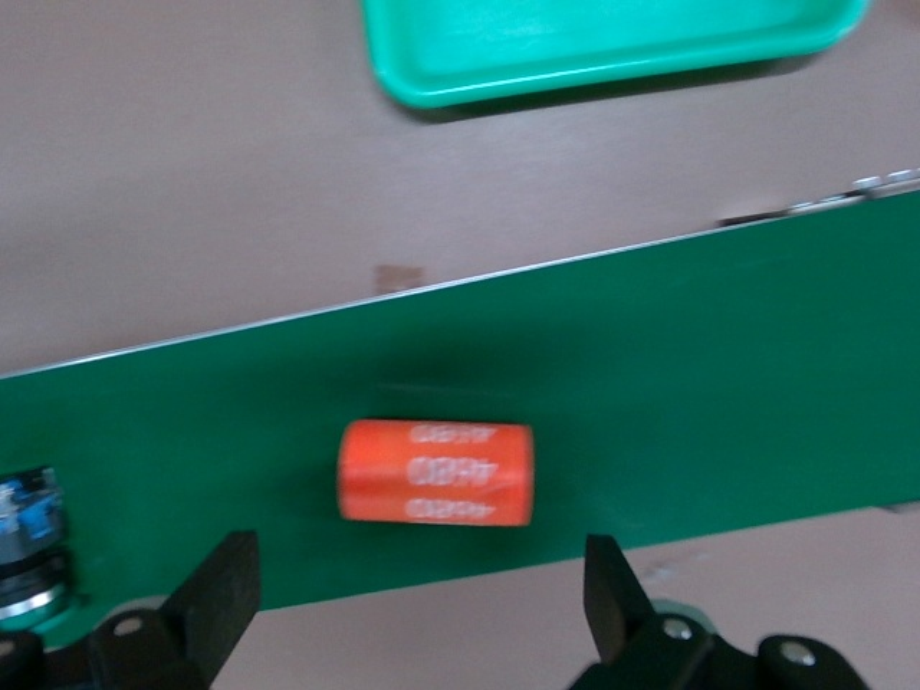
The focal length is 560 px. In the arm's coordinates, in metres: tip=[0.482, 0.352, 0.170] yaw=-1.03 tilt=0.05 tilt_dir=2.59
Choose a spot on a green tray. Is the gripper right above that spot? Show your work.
Green tray: at (439, 51)
Spot straight below the gripper: (441, 480)
Error right in the image ~ -0.007 m
Error up in the image ~ 0.202 m
Image right, in the arm's axes = (cos(yaw), sin(yaw)) = (cos(-1.03), sin(-1.03)) = (0.515, -0.857)
Image up, in the arm's axes = (-sin(yaw), cos(yaw)) = (0.857, 0.515)
Move = error right * image right + error up * image up = -0.007 * (0.515, -0.857) + 0.202 * (0.857, 0.515) = (0.170, 0.110) m
Goal = tip + move = (0.482, 0.352) + (0.170, 0.110) = (0.652, 0.462) m
Length of the move = sqrt(0.170**2 + 0.110**2) = 0.202 m
Lined up (within 0.02 m)? 0.202 >= 0.02, so no
